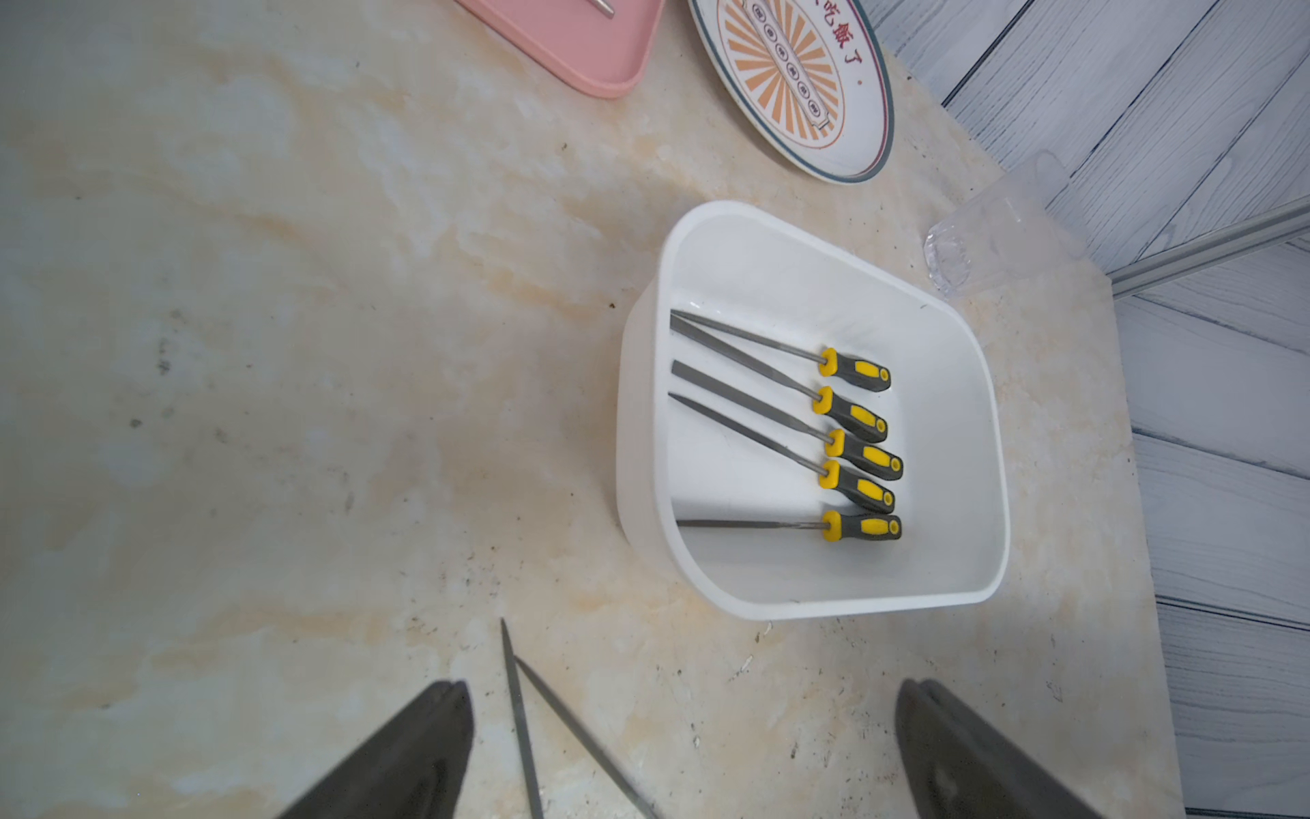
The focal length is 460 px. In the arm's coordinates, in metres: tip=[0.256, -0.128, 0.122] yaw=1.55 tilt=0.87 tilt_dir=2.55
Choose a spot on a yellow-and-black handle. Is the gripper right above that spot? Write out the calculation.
Yellow-and-black handle: pixel (857, 370)
Going straight down, the gripper lands at: (517, 613)
Error right in the picture ≈ 0.202 m
Error up in the picture ≈ 0.125 m
Picture right, in the arm's axes = (cos(yaw), sin(yaw)) = (cos(1.55), sin(1.55)) = (0.021, 1.000)
Picture up, in the arm's axes = (-sin(yaw), cos(yaw)) = (-1.000, 0.021)
Move = error right * picture right + error up * picture up = 0.202 * (0.021, 1.000) + 0.125 * (-1.000, 0.021) = (-0.121, 0.205) m
Goal = tip + move = (0.256, -0.128) + (-0.121, 0.205) = (0.135, 0.077) m
Length of the move = sqrt((-0.121)^2 + 0.205^2) = 0.238 m
Lined up (within 0.02 m)? 0.238 >= 0.02, so no
